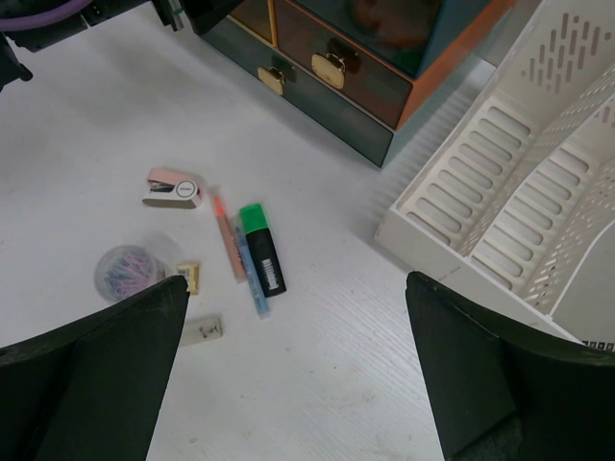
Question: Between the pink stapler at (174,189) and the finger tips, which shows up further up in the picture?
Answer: the pink stapler at (174,189)

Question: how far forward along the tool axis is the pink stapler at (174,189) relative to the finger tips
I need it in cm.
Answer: 22.8 centimetres

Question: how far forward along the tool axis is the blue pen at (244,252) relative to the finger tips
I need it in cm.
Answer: 17.0 centimetres

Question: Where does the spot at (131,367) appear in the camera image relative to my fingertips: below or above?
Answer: below

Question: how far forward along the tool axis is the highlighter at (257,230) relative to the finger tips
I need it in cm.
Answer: 18.9 centimetres

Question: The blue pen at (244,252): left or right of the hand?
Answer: left

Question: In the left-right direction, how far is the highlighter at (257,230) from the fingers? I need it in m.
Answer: 0.051 metres to the left

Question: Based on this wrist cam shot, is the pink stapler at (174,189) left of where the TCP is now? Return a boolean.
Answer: true

